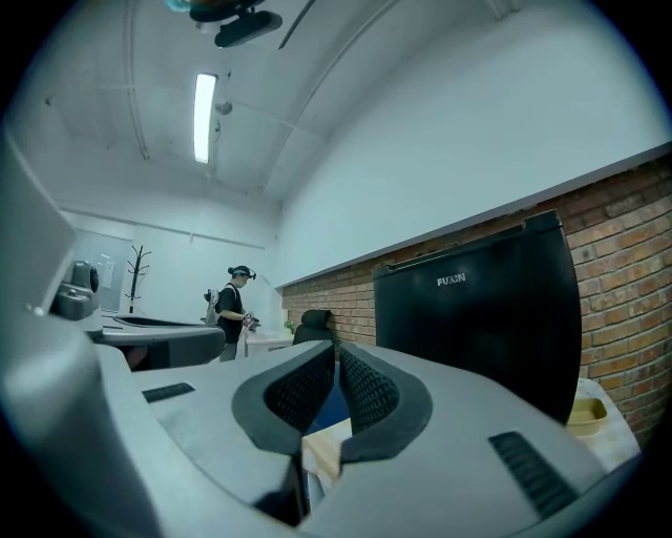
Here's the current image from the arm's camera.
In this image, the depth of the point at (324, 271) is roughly 1383 millimetres.
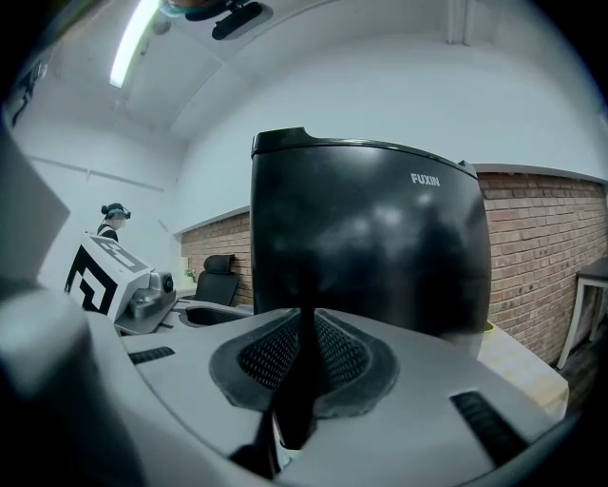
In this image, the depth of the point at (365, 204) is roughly 116 millimetres.
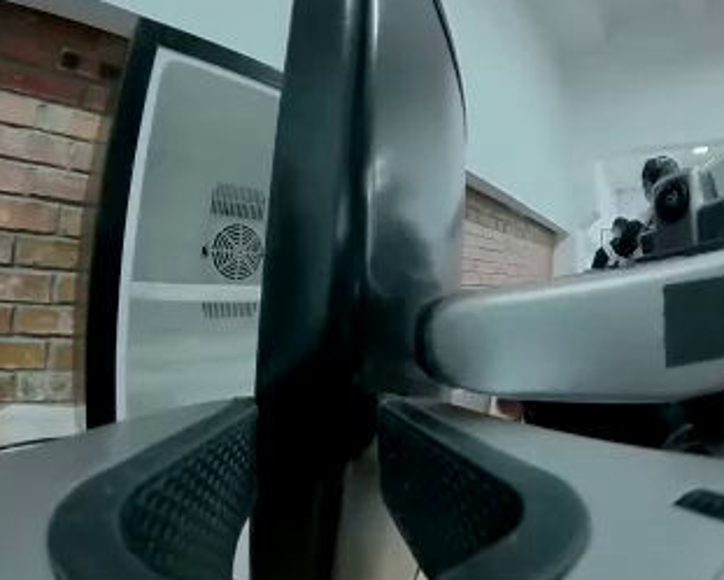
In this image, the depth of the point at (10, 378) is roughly 432 millimetres.
